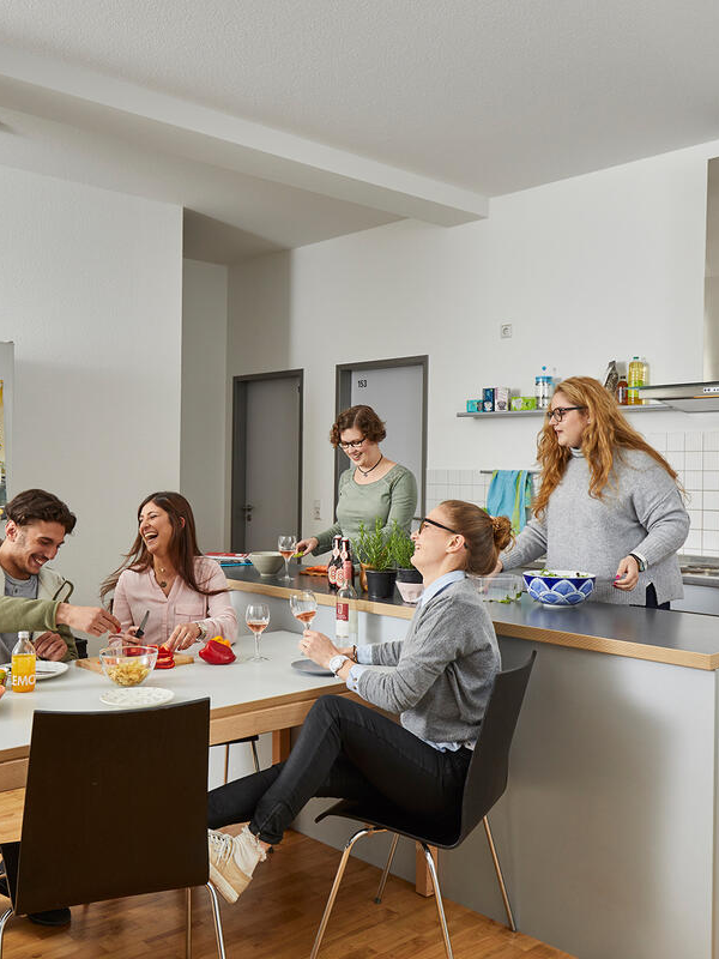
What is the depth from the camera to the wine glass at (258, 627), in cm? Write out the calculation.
Opposite edges: (257, 603), (257, 661)
True size parallel to the image plane ≈ 15.7 cm
Size in the image = 661 - 603 = 58 px
Focal length ≈ 930 px
Depth = focal length · true size / size in the image = 930 · 15.7 / 58 = 251.7 cm
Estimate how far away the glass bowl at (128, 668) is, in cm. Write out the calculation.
Opposite edges: (100, 664), (156, 664)
True size parallel to the image plane ≈ 13.9 cm
Size in the image = 156 - 100 = 56 px
Depth = focal length · true size / size in the image = 930 · 13.9 / 56 = 230.8 cm
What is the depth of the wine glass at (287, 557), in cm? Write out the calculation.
Opposite edges: (287, 534), (287, 574)
True size parallel to the image plane ≈ 14.8 cm
Size in the image = 574 - 534 = 40 px
Depth = focal length · true size / size in the image = 930 · 14.8 / 40 = 344.1 cm
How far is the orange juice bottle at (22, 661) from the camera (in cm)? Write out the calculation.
Opposite edges: (25, 631), (21, 692)
True size parallel to the image plane ≈ 15.4 cm
Size in the image = √((25 - 21)² + (692 - 631)²) = 61 px
Depth = focal length · true size / size in the image = 930 · 15.4 / 61 = 234.8 cm
